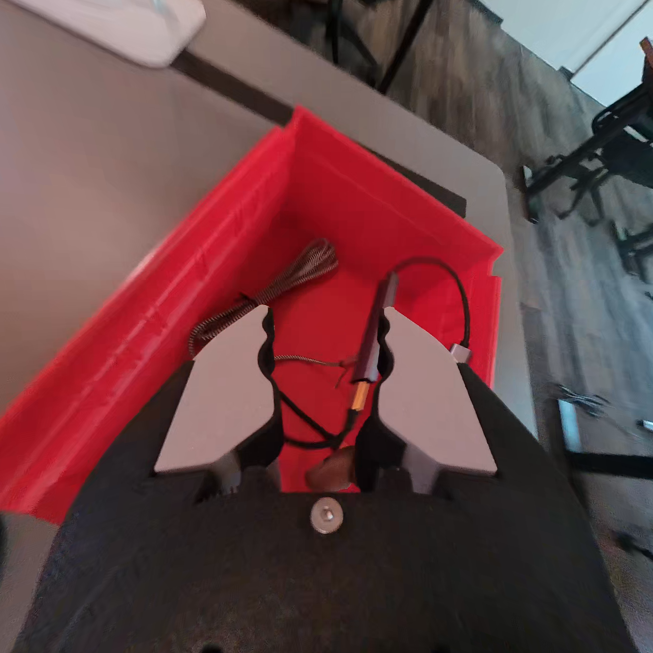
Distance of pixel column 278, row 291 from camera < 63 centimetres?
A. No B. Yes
B
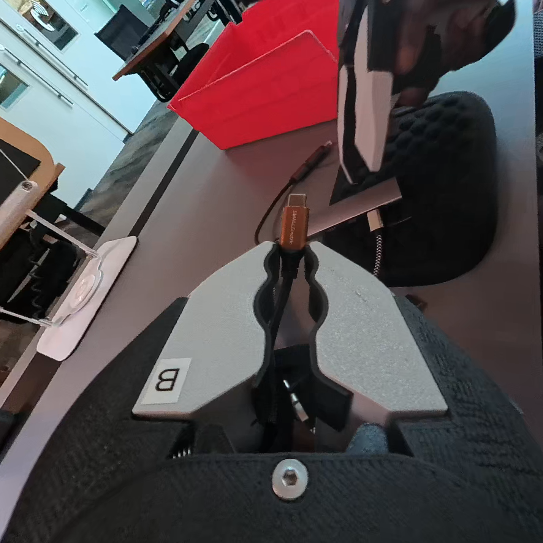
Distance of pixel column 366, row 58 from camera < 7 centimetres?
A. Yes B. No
B
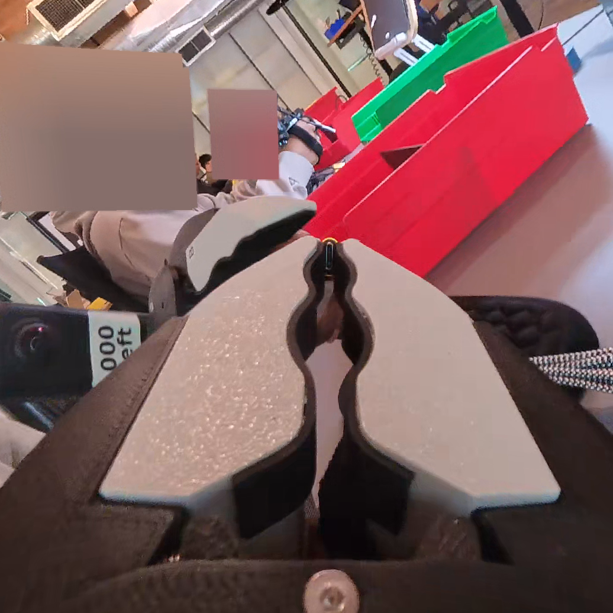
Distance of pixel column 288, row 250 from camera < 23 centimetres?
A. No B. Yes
B
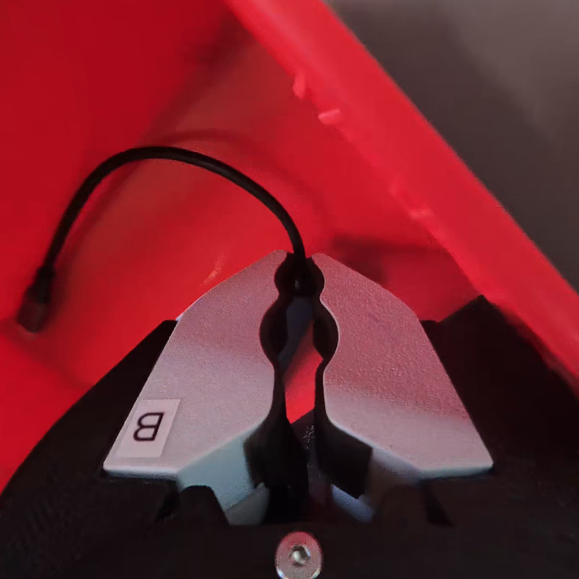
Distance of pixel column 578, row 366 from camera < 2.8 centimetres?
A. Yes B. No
B
